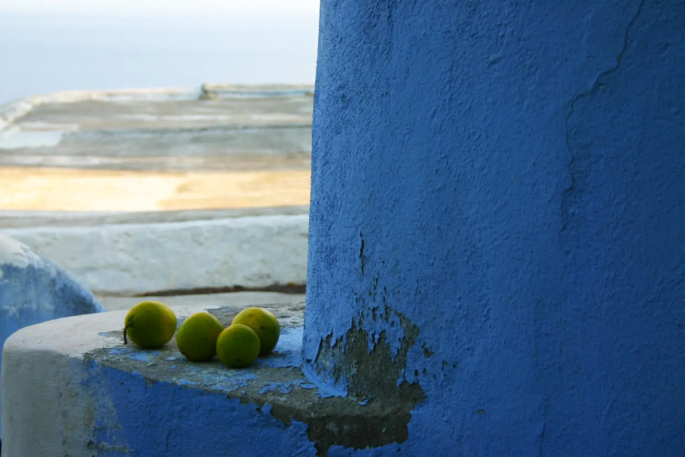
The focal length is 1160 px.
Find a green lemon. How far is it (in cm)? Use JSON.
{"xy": [150, 325], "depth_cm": 137.2}
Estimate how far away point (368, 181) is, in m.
1.248
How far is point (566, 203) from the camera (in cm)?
116.7
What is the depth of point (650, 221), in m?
1.152
